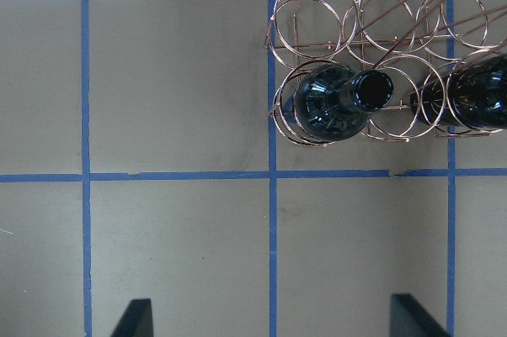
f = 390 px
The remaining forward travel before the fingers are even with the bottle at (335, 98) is 16.4 centimeters.
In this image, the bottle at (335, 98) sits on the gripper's right.
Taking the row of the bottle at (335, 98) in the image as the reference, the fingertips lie below it.
